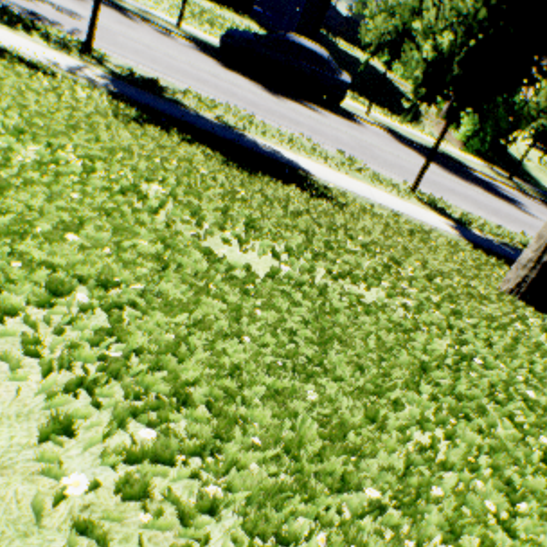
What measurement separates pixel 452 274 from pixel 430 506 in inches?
249

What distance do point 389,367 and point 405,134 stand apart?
2224cm

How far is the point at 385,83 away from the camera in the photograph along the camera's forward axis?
3565 cm

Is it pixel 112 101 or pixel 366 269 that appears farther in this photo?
pixel 112 101

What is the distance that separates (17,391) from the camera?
235 centimetres

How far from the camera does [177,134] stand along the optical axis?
10418mm

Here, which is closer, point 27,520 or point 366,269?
point 27,520

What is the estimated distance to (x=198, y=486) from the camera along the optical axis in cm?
224

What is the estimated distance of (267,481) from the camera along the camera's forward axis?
232cm

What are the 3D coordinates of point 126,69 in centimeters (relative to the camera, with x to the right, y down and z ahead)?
(-322, -440, 1370)

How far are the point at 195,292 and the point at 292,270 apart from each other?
1.53 metres

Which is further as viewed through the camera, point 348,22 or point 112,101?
point 348,22

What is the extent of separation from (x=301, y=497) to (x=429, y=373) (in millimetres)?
2105

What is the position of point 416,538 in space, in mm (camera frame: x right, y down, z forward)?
(630, 1169, 2365)

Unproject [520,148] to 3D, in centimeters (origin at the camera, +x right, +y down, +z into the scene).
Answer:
(1563, -759, 3715)

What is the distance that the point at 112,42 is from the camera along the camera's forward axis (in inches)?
644

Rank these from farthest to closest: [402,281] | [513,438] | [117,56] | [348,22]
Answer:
[348,22]
[117,56]
[402,281]
[513,438]

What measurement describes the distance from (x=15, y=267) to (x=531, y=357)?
16.2 feet

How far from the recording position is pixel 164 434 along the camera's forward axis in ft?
7.88

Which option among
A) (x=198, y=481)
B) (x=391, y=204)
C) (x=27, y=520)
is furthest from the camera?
(x=391, y=204)

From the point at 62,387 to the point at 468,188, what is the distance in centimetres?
1934

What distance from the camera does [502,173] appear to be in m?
27.3

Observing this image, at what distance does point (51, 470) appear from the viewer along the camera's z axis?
199 cm
